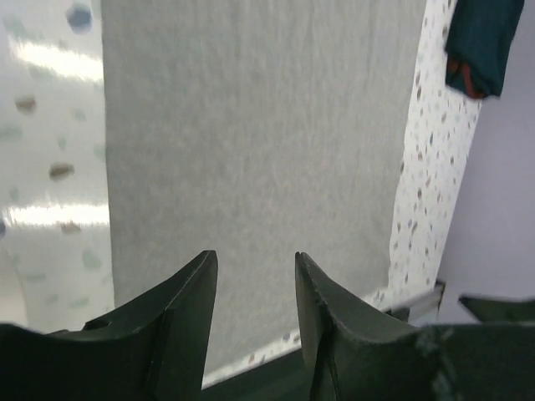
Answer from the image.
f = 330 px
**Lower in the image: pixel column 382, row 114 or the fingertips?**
the fingertips

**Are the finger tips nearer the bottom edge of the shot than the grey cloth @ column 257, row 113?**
yes

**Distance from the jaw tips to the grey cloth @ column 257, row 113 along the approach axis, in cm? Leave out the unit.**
19.2

